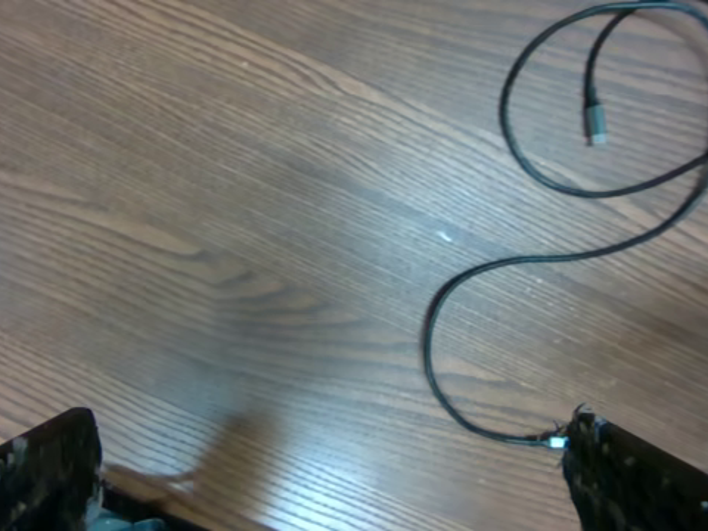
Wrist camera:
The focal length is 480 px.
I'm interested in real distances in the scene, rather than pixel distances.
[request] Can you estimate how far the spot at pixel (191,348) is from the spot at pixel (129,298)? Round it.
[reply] 6 cm
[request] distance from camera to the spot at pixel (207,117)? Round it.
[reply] 35 cm
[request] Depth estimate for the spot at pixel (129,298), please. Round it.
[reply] 36 cm
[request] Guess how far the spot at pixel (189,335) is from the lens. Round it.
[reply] 36 cm
